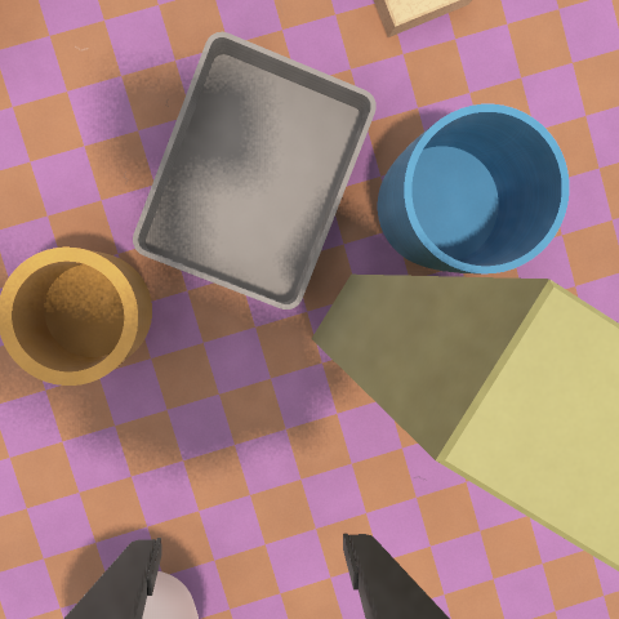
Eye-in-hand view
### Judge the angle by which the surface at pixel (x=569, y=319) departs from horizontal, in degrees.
0

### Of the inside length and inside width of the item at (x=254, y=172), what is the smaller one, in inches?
2.4

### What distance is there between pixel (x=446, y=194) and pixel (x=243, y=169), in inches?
3.1

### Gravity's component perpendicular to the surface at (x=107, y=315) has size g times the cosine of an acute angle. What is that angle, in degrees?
0

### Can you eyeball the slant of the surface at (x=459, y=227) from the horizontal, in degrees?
0

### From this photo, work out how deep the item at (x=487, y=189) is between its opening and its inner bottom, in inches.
1.7

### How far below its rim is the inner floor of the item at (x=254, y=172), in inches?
0.7

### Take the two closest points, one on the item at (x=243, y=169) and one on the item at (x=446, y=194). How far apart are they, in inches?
0.5

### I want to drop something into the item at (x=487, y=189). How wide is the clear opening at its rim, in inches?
1.9

